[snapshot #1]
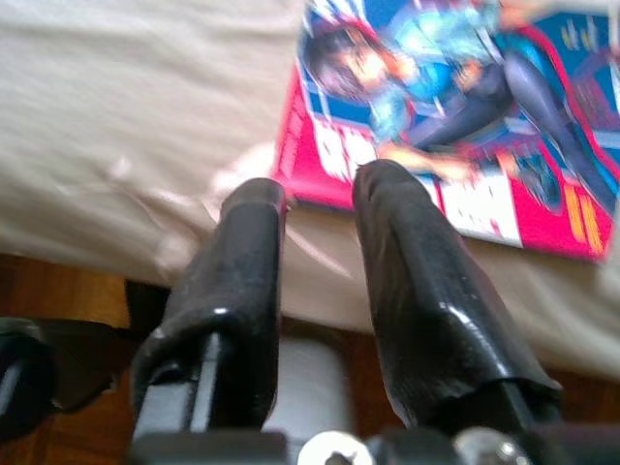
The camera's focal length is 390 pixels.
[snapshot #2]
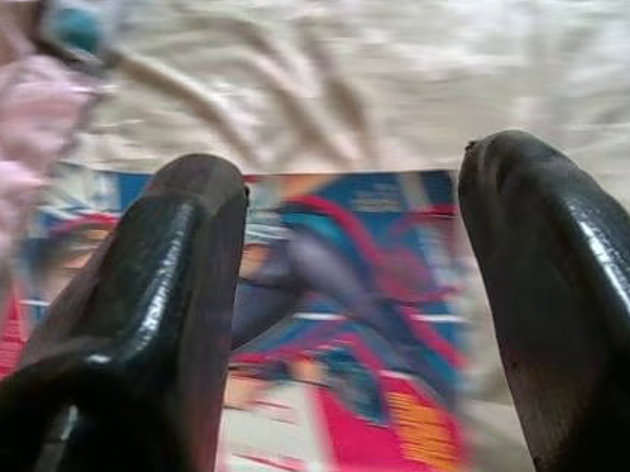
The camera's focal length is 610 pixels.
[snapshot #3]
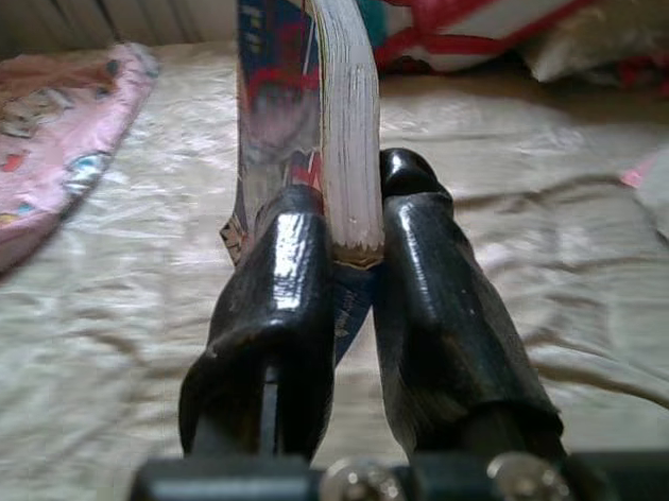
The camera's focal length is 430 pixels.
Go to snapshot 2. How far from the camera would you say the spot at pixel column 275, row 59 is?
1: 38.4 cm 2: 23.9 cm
1
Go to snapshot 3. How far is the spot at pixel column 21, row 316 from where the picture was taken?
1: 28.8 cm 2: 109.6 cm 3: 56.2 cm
3
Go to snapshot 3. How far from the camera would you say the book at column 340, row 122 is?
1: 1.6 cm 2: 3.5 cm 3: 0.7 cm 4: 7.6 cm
4
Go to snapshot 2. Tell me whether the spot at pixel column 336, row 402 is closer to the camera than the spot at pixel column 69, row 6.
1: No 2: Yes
2
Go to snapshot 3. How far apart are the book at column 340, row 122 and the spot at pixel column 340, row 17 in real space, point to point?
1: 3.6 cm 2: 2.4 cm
2
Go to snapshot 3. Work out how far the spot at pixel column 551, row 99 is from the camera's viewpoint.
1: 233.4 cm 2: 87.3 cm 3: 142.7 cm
2
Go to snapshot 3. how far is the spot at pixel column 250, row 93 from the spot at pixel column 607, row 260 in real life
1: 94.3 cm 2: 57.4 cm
2
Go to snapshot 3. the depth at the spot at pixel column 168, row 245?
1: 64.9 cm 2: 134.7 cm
1
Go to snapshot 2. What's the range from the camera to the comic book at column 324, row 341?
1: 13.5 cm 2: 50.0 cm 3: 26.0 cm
3
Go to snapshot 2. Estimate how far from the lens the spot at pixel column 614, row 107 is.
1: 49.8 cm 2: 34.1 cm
2
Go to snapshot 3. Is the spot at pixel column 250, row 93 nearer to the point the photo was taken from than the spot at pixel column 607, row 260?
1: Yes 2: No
1
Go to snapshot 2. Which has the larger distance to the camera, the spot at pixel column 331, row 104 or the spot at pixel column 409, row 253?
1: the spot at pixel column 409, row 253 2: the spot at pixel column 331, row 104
2
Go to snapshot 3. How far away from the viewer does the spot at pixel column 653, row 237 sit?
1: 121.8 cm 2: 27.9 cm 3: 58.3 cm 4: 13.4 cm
3
